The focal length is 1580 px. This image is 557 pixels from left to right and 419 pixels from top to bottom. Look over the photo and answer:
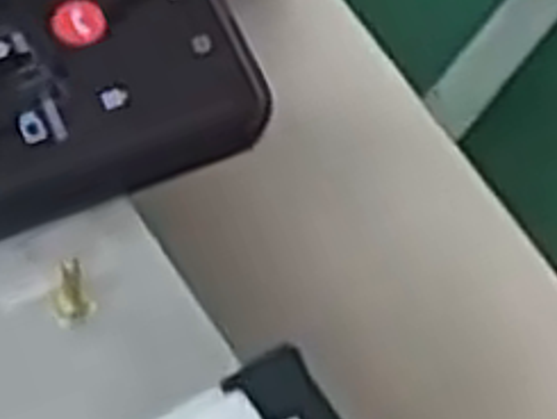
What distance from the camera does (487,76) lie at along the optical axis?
4.811 feet

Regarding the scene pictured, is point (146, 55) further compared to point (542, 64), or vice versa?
point (542, 64)

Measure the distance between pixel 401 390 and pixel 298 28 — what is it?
10.6cm

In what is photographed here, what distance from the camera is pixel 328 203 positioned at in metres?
0.414

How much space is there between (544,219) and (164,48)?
46.40 inches

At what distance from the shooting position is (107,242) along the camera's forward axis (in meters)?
0.333

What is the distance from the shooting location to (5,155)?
32.6 cm

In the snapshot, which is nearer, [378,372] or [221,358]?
[221,358]

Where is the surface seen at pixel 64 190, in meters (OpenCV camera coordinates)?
(-0.044, -0.004, 0.326)

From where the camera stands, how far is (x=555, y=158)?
1502mm

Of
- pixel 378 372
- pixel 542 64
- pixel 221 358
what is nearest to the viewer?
pixel 221 358

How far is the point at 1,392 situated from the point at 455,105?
3.812ft

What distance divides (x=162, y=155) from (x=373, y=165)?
10.2 cm

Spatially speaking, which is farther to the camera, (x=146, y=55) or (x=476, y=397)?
(x=476, y=397)

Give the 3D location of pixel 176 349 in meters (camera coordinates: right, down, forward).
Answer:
(-0.021, 0.029, 0.331)

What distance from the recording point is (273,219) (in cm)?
41.0

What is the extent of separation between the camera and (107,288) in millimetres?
331

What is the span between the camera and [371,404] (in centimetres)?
40.2

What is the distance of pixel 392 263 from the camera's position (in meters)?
0.412

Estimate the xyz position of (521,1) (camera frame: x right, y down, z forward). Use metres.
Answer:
(0.223, -0.191, 1.472)

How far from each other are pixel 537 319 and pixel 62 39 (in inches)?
5.81

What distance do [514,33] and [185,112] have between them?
3.883 feet

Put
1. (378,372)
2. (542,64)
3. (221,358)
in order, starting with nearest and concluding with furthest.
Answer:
1. (221,358)
2. (378,372)
3. (542,64)
